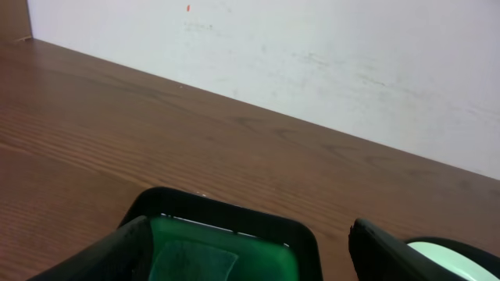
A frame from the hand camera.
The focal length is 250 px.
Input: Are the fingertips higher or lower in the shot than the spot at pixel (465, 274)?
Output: The fingertips are higher in the shot.
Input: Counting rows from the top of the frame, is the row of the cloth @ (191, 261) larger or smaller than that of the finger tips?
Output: The row number is larger for the cloth @ (191, 261).
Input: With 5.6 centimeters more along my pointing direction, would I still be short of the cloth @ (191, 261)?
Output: Yes
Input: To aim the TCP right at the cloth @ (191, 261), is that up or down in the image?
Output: Move the hand down.
